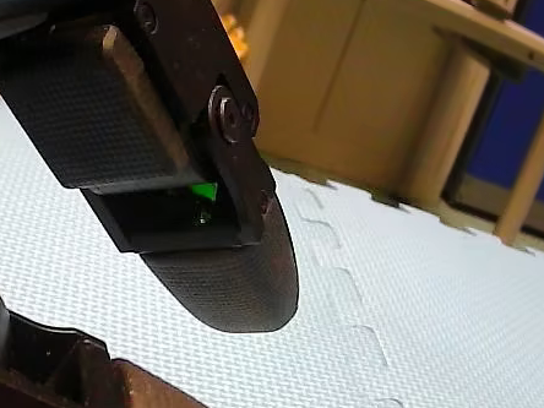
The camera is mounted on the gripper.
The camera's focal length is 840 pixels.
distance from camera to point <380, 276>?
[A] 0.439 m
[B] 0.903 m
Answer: A
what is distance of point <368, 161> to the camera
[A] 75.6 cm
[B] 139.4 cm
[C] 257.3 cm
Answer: C
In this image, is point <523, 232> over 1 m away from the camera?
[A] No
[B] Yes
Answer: B
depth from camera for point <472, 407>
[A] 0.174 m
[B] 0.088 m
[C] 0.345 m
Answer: C
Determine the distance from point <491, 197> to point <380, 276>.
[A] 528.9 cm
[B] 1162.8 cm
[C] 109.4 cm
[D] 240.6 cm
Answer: D
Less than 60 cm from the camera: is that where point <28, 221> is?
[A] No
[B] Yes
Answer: B
